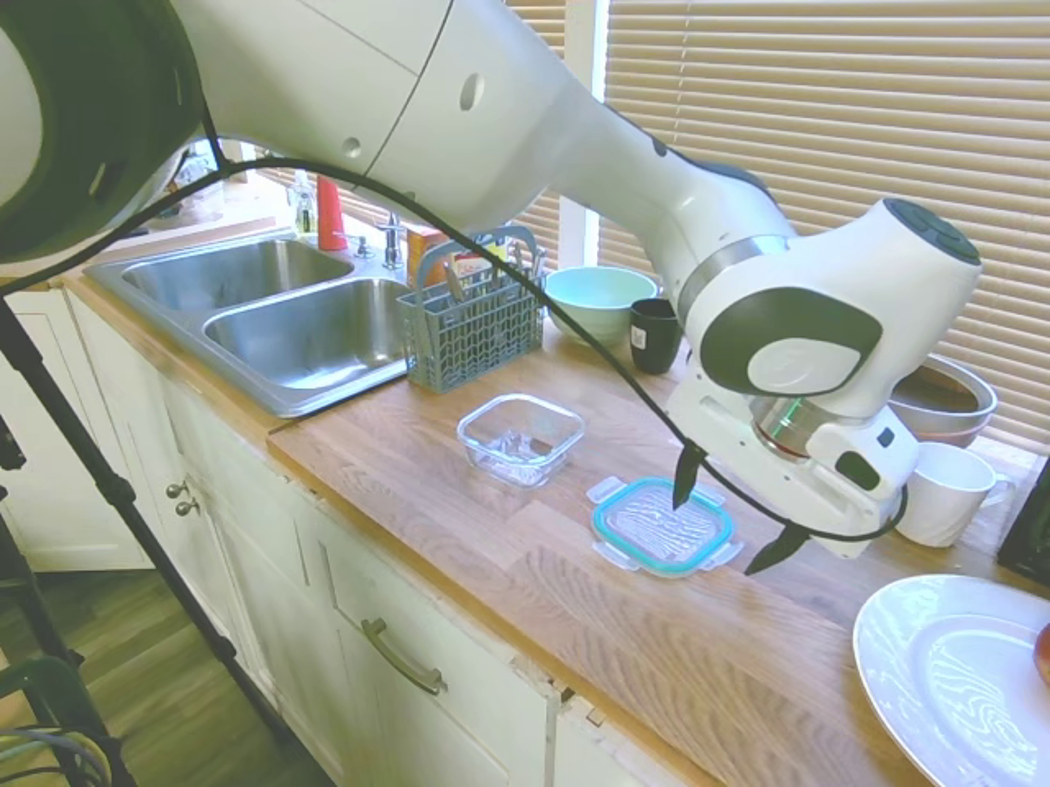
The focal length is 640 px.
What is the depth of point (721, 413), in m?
0.538
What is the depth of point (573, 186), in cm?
40.5
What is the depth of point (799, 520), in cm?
51.7
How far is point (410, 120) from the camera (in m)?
0.247
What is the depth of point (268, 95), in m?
0.239
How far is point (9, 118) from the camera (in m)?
0.170
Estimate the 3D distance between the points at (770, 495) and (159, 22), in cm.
50.1
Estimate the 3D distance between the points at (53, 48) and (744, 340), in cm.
32.7
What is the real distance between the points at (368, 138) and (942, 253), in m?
0.315
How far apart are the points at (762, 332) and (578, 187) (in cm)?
14.7
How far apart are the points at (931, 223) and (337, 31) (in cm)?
33.1
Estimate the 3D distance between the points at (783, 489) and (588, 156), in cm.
30.9
